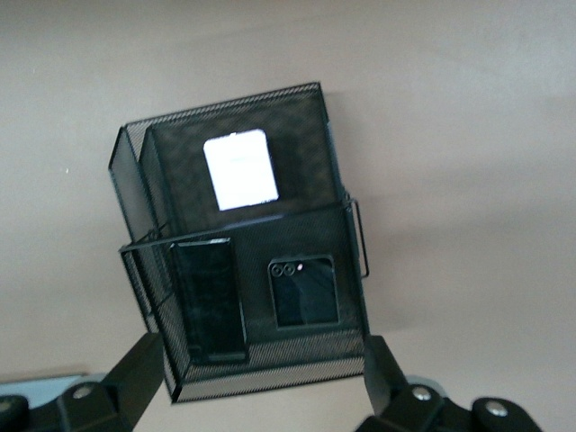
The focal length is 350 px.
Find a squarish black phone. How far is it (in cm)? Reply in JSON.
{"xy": [304, 289], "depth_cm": 38.4}
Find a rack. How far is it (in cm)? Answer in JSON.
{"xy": [144, 134], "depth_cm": 46.2}
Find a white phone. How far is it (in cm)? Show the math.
Position in the image: (240, 168)
Opposite edges: (232, 132), (248, 205)
Apparent size = √((248 - 232)² + (205 - 132)²) = 75 px
True size ≈ 10.5 cm
Distance = focal length × true size / apparent size = 350 × 10.5 / 75 = 49.0 cm
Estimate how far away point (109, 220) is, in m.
0.523
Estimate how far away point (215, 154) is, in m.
0.490
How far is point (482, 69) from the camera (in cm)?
45.3
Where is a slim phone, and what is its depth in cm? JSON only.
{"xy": [207, 300], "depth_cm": 45.0}
